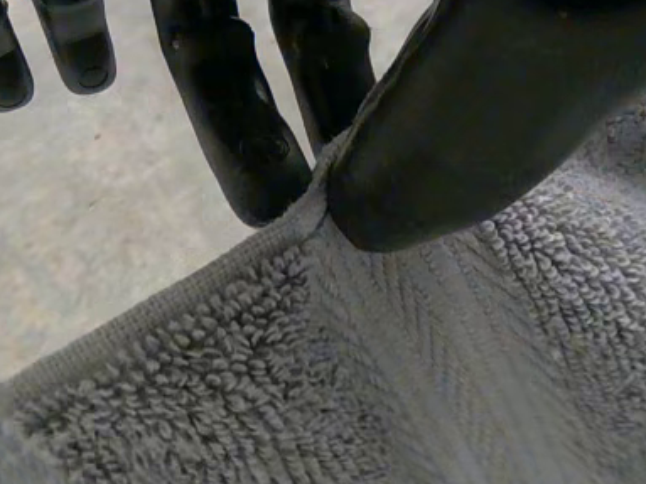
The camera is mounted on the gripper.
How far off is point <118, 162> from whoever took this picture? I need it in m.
The camera is 0.669 m from point <118, 162>.
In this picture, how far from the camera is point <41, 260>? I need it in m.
The camera is 0.630 m from point <41, 260>.
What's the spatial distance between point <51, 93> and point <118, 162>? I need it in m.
That's roughly 0.091 m.
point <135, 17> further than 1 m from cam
No.
